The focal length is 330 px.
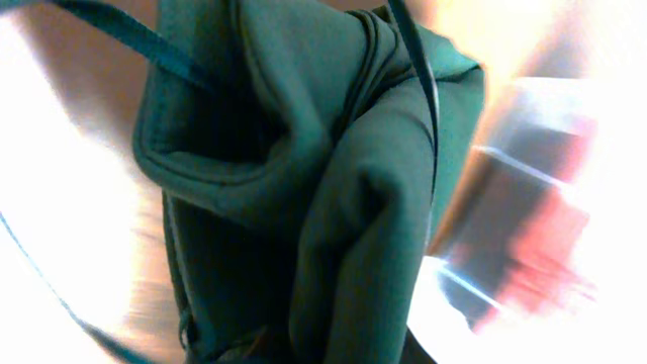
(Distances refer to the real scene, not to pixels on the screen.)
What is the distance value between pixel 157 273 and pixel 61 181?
0.202 ft

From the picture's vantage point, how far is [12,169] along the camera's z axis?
120mm

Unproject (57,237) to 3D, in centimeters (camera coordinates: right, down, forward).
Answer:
(-11.3, 2.3, 13.6)

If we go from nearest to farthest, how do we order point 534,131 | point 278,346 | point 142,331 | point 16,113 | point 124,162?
point 278,346 < point 16,113 < point 124,162 < point 142,331 < point 534,131

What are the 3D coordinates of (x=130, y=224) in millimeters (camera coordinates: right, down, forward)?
(-88, 19, 148)

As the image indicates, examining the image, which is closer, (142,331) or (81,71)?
(81,71)

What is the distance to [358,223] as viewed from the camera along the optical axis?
0.221ft

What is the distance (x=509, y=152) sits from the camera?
28.0 centimetres

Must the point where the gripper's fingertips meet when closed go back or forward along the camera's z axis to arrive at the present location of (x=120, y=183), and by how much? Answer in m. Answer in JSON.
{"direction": "forward", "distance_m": 0.044}

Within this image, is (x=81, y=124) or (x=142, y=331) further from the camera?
(x=142, y=331)

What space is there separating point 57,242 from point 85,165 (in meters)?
0.037

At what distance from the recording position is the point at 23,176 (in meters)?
0.122

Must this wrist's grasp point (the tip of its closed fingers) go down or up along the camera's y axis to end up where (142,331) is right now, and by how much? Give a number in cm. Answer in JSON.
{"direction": "down", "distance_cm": 4.5}

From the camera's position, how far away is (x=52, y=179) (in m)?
0.126

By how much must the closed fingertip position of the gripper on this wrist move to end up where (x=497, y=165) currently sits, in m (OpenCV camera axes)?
(0.150, -0.048, 0.187)

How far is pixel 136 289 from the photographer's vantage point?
0.531 feet

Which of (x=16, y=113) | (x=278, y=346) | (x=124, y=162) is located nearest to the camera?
(x=278, y=346)

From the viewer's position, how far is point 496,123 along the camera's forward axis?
281 millimetres

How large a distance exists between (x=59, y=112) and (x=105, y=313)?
100 mm

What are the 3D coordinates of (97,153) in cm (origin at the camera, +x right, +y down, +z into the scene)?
(-9.1, -1.1, 13.0)

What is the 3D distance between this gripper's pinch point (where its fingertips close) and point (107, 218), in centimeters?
10.6

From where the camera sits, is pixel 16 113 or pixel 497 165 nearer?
pixel 16 113

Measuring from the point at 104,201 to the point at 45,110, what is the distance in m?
0.041

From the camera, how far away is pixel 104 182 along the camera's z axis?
0.444 feet

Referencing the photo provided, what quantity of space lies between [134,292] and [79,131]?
3.29 inches

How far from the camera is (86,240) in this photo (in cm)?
14.2

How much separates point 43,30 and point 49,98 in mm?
22
